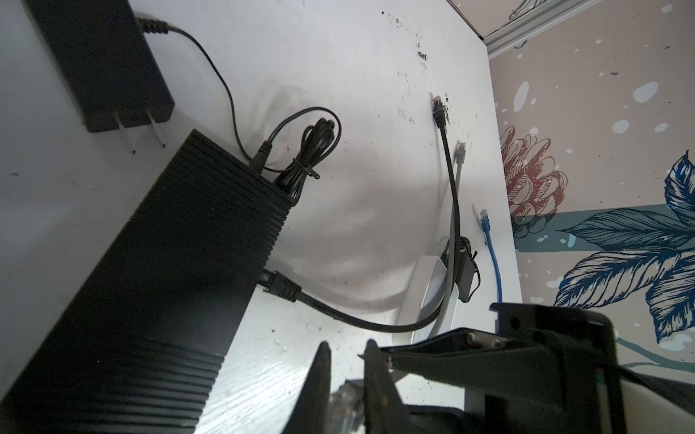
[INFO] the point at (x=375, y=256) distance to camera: 24 centimeters
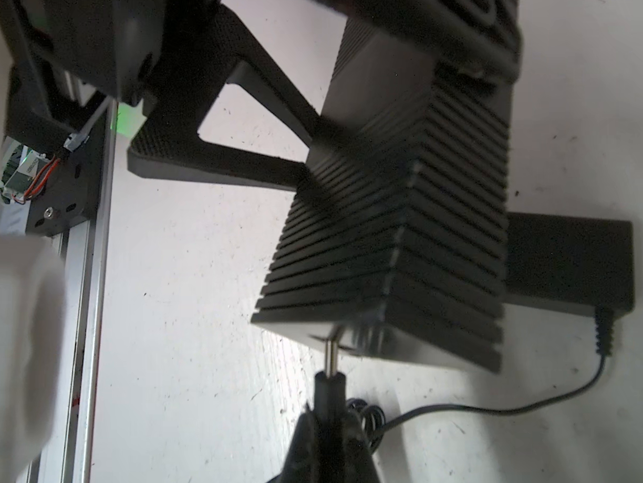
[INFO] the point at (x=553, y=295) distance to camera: 14 centimeters
